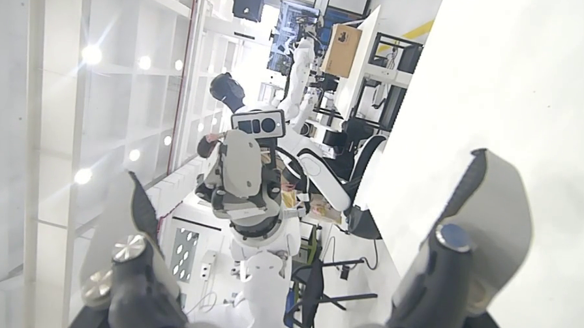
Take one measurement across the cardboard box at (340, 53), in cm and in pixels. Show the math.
True size ≈ 29.9 cm
Edges: (336, 75), (347, 26)
Size in pixels = √((347 - 336)² + (75 - 26)²) = 50 px
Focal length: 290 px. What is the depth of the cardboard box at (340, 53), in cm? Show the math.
Distance = focal length × true size / size in pixels = 290 × 29.9 / 50 = 173.4 cm
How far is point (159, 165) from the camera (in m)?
5.458
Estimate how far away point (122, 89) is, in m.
4.195
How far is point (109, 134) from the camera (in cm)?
418.8
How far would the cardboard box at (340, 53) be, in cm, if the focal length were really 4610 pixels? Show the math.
Distance = focal length × true size / size in pixels = 4610 × 29.9 / 50 = 2756.8 cm
